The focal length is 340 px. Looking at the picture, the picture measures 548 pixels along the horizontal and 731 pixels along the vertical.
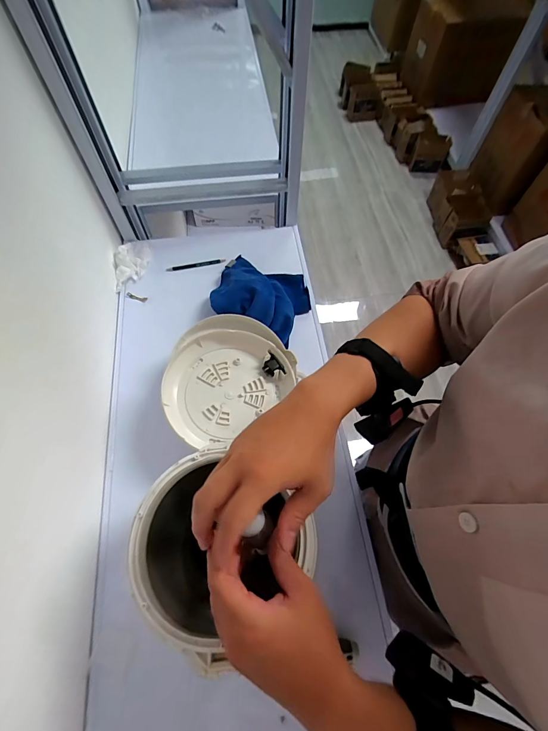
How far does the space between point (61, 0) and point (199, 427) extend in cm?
174.1

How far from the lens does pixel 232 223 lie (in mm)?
2012

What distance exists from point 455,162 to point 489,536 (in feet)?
8.748

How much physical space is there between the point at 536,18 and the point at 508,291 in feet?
7.600

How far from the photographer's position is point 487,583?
0.886ft

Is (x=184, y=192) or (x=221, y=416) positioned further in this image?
(x=184, y=192)

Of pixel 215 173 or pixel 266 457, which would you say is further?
pixel 215 173

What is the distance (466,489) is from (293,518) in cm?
14.7

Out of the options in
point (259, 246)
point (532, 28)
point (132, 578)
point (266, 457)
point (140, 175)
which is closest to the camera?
point (266, 457)

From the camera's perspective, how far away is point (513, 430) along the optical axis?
0.248 meters

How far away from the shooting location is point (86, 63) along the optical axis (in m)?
1.524

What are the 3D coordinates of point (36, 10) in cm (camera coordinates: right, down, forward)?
(-33.3, -49.6, 47.8)

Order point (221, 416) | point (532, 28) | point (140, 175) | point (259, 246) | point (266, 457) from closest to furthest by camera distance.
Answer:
point (266, 457), point (221, 416), point (140, 175), point (259, 246), point (532, 28)

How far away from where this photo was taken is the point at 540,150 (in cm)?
179.8

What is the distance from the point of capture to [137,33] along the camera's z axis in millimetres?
1385

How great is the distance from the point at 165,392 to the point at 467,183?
8.099 feet

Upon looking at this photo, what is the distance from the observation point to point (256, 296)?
641 mm

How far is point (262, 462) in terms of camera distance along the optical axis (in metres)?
0.276

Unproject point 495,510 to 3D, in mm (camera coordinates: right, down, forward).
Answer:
(167, 109, 257)

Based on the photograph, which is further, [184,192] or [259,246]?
[259,246]

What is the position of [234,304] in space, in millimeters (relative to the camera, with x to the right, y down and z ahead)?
(-76, -117, 653)

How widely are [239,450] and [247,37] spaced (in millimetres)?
1659

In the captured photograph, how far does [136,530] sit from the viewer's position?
0.373 metres
